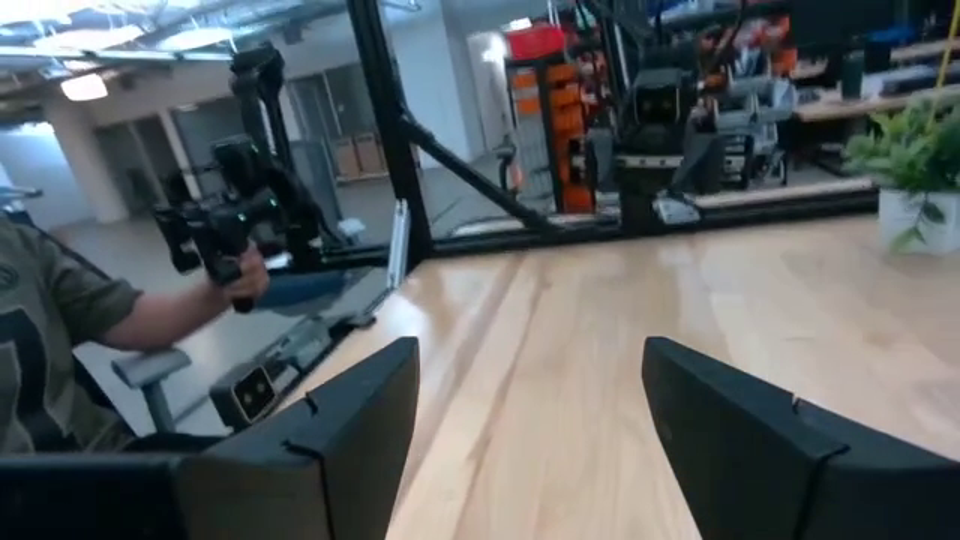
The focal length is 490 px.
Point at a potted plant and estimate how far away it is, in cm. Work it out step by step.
Position in the image: (908, 155)
Opposite edges: (902, 111), (902, 251)
Span in pixels = 251 − 111 = 140 px
Actual span ≈ 14.0 cm
Depth = focal length × actual span ÷ span in pixels = 490 × 14.0 ÷ 140 = 49.0 cm
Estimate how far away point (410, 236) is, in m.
0.803
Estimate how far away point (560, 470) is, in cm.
32.5
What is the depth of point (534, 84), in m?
2.507
